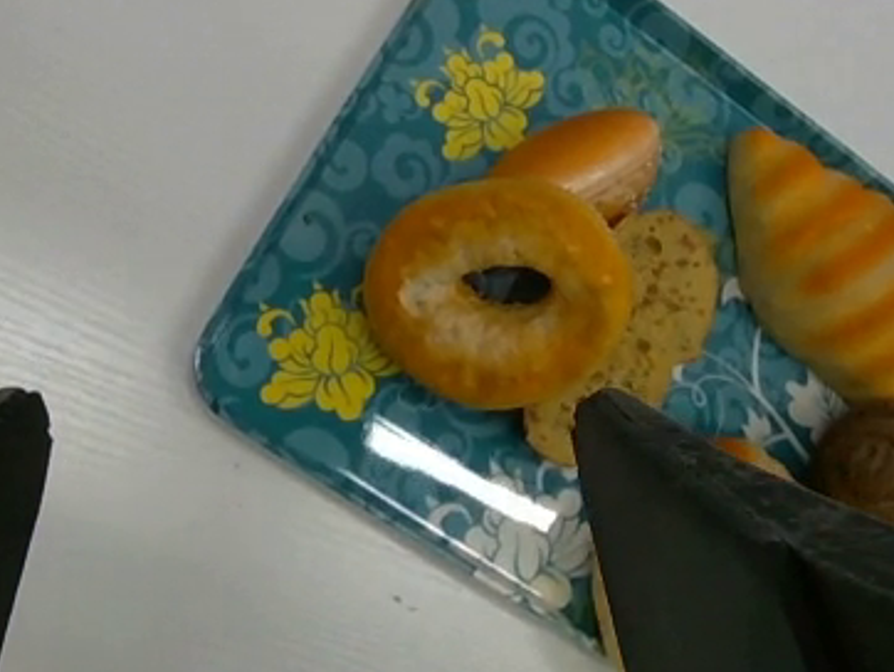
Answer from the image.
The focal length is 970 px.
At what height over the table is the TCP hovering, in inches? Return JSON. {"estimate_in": 8.8}
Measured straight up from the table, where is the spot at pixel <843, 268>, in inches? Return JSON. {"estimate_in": 1.9}
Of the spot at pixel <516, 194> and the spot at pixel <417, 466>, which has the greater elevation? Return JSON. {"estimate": "spot at pixel <516, 194>"}
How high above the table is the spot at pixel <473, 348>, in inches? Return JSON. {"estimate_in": 1.7}
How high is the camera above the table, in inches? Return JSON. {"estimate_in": 14.5}
